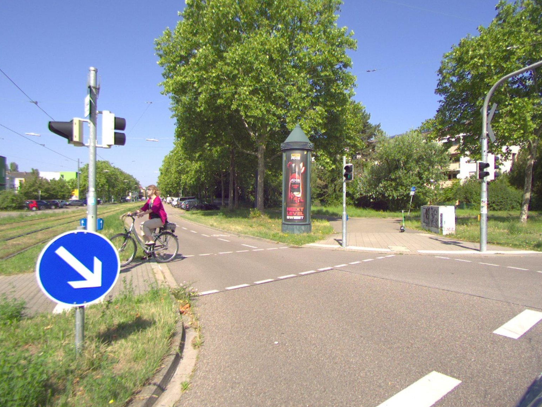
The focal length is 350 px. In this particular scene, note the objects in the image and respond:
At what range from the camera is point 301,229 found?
17.0 meters

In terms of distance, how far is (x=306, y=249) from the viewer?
12.0 m

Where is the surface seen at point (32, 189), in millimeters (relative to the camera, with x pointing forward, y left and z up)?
(75024, 51155, 2858)

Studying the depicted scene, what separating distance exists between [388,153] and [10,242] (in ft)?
104

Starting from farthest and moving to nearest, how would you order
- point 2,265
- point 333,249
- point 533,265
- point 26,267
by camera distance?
point 333,249 → point 533,265 → point 2,265 → point 26,267

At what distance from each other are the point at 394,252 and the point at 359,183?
33.8 metres

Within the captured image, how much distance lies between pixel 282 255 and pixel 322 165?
1444cm

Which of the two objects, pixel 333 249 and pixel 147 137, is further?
pixel 147 137

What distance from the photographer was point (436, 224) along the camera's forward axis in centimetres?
1860

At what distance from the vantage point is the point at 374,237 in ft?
53.2

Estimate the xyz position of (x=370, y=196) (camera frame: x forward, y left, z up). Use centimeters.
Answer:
(4360, -1232, 84)

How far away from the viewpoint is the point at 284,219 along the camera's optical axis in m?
17.5

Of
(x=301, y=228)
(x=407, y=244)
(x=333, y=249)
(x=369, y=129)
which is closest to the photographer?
(x=333, y=249)

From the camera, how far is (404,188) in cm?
3743

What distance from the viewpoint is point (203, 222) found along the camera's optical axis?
2269 centimetres

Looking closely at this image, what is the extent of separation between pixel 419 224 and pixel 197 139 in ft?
55.6

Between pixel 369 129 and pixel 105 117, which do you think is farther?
pixel 369 129

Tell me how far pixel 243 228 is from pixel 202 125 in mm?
11612

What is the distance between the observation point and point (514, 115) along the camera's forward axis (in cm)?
1753

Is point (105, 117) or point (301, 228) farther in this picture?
point (301, 228)

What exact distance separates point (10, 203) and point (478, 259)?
173 feet

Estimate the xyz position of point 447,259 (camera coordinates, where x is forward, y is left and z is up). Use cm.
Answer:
(963, -482, -149)

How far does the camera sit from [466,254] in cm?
1080
